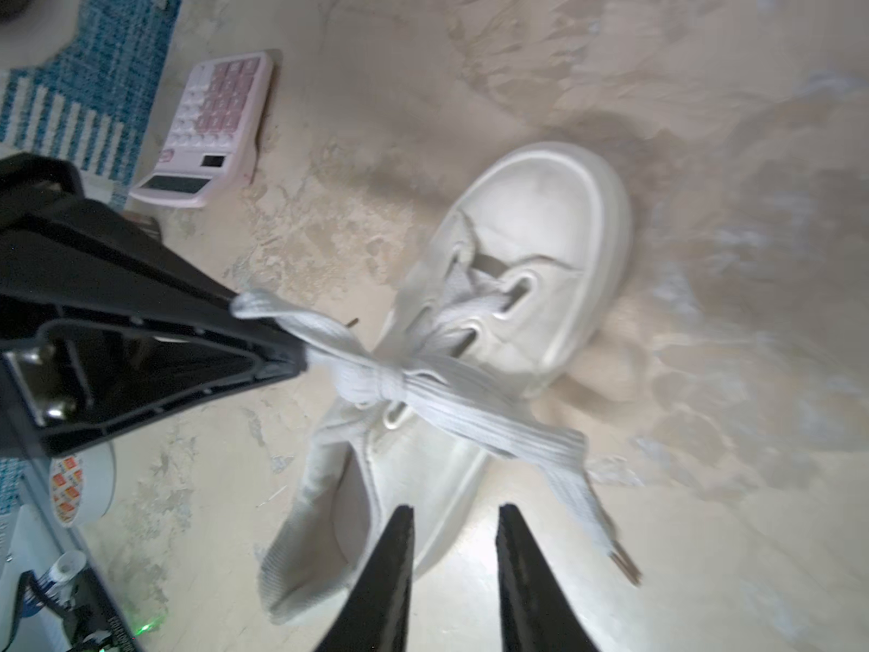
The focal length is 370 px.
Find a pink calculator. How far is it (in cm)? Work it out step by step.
Position in the image: (206, 159)
Endpoints: (179, 206), (259, 52)
Size in the image = sqrt((259 - 179)^2 + (206 - 52)^2) = 174 px
Real size: about 14.5 cm
Distance from the camera = focal length * real size / size in the image = 370 * 14.5 / 174 = 30.8 cm
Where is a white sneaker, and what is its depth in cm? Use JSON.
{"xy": [510, 286], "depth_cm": 15.9}
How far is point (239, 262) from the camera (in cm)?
33.2
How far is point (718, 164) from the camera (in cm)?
17.5
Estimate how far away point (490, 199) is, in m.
0.171
